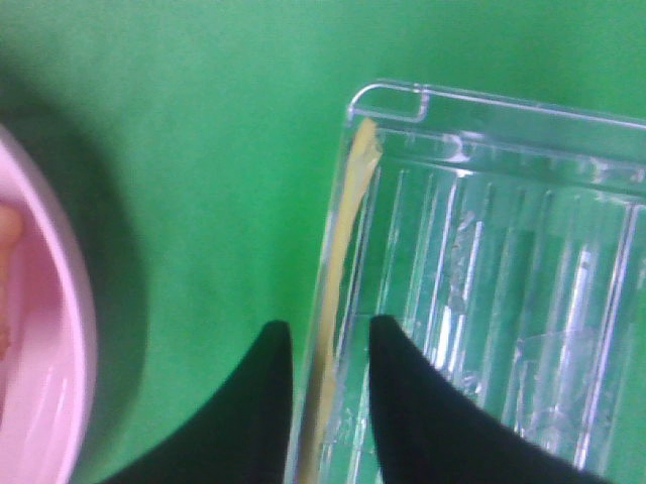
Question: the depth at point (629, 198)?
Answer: About 7.5 inches.

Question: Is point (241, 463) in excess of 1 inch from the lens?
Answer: Yep.

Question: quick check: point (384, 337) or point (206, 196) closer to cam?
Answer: Point (384, 337).

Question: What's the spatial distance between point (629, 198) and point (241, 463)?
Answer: About 7.2 inches.

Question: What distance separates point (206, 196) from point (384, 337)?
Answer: About 3.9 inches.

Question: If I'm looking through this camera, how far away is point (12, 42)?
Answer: About 6.9 inches.

